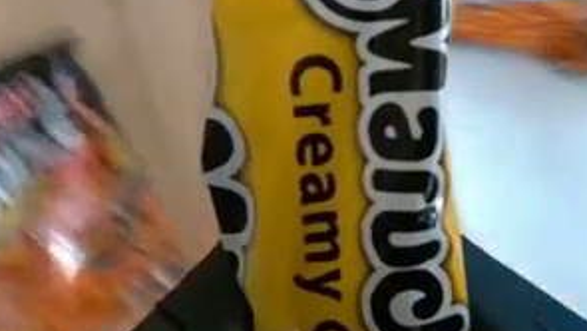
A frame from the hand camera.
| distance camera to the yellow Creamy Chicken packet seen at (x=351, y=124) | 6.8 cm. |
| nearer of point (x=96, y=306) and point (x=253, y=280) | Point (x=253, y=280). |
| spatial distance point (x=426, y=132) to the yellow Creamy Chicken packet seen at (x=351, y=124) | 0.8 cm. |
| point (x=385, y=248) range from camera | 7.0 cm. |
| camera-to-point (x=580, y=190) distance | 32.4 cm. |
